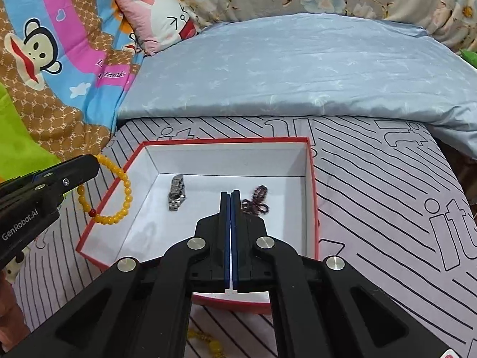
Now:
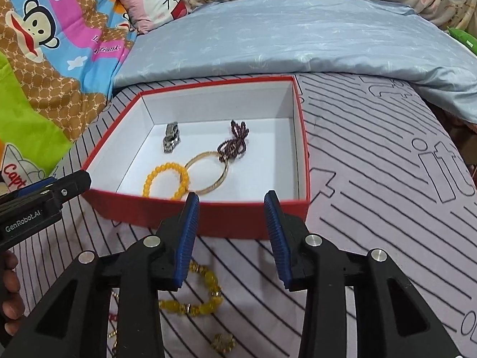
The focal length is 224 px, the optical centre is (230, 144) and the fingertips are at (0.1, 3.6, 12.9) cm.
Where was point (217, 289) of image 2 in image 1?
[221, 356]
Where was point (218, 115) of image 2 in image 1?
[227, 170]
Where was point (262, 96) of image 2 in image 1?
[274, 155]
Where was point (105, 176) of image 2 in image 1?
[106, 236]
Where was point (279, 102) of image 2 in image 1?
[292, 161]
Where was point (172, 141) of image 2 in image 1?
[177, 198]
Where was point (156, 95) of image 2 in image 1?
[161, 147]
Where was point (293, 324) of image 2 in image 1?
out of view
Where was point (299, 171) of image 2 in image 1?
[308, 242]
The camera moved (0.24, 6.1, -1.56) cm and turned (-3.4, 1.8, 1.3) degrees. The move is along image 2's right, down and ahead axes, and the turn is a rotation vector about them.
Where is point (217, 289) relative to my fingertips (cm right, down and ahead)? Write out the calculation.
Same point in image 1: (221, 356)
Lens distortion: too large to triangulate
Estimated depth ≈ 15.7 cm
Right of the camera ≈ -1.1 cm
Down from the camera ≈ 12.0 cm
Offset = (right, down, depth) - fingertips = (-1.1, 12.0, 15.7) - (0.1, 3.6, 12.9) = (-1.2, 8.4, 2.8) cm
Would the fingertips close on that exact spot? no
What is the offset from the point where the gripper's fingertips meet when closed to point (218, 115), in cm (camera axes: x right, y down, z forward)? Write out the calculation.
Same point in image 1: (227, 170)
Lens distortion: small
Corrected for the turn = (227, 170) rotated by (3.4, -1.8, -1.3) degrees = (220, 157)
Parallax in y = 157 - 115 = 42 px
Pixels from centre = 157 - 144 = 13 px
Depth = (focal length × move down - pixels from centre × move ahead) / parallax = (224 × 6.1 - 13 × (-1.56)) / 42 = (1366.4 - (-20.28)) / 42 = 1386.68 / 42 = 33.0 cm
Right of the camera = (x - centre x) × depth / focal length = (218 - 230) × 33.0 / 224 = -1.8 cm
Down from the camera = (y - centre y) × depth / focal length = (115 - 144) × 33.0 / 224 = -4.3 cm
Offset = (right, down, depth) - fingertips = (-1.8, -4.3, 33.0) - (0.1, 3.6, 12.9) = (-1.9, -7.9, 20.1) cm
Would the fingertips close on that exact spot? no
